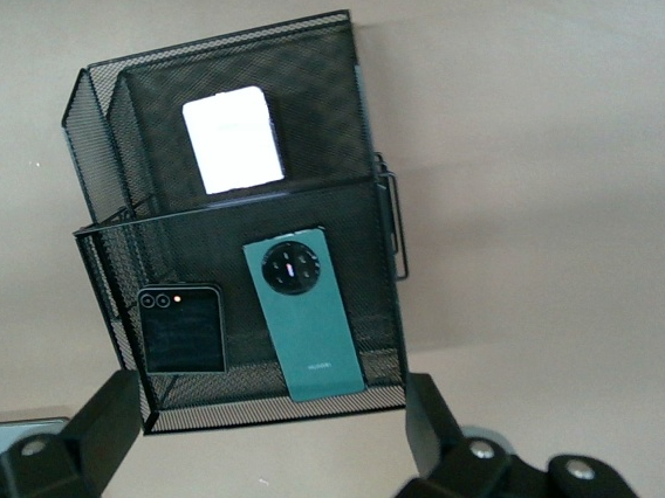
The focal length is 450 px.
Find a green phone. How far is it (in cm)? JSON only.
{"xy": [304, 316], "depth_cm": 37.9}
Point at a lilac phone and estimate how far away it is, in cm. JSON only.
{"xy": [232, 139], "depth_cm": 40.9}
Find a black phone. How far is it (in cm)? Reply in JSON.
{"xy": [178, 329], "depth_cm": 39.3}
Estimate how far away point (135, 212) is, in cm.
45.7
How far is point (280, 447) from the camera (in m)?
0.585
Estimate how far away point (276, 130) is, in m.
0.475
